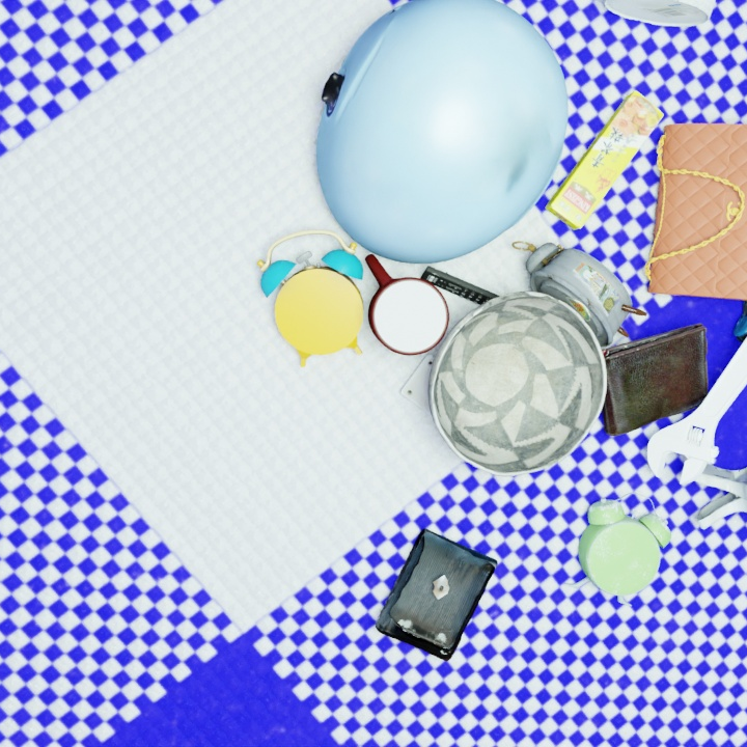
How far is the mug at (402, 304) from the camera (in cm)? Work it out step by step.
Edges: (368, 255), (433, 348)
Actual size ≈ 11.0 cm
Size in the image = √((433 − 368)² + (348 − 255)²) = 113 px
Focal length ≈ 950 px
Depth = focal length × actual size ÷ size in the image = 950 × 11.0 ÷ 113 = 92.5 cm
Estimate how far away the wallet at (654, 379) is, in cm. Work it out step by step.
Edges: (703, 325), (608, 433)
Actual size ≈ 14.9 cm
Size in the image = √((703 − 608)² + (433 − 325)²) = 144 px
Depth = focal length × actual size ÷ size in the image = 950 × 14.9 ÷ 144 = 98.3 cm
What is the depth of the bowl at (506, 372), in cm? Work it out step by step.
Edges: (517, 291), (517, 474)
Actual size ≈ 18.0 cm
Size in the image = 474 − 291 = 183 px
Depth = focal length × actual size ÷ size in the image = 950 × 18.0 ÷ 183 = 93.4 cm
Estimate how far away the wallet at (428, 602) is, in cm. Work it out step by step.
Edges: (460, 544), (411, 644)
Actual size ≈ 11.5 cm
Size in the image = √((460 − 411)² + (644 − 544)²) = 111 px
Depth = focal length × actual size ÷ size in the image = 950 × 11.5 ÷ 111 = 98.4 cm
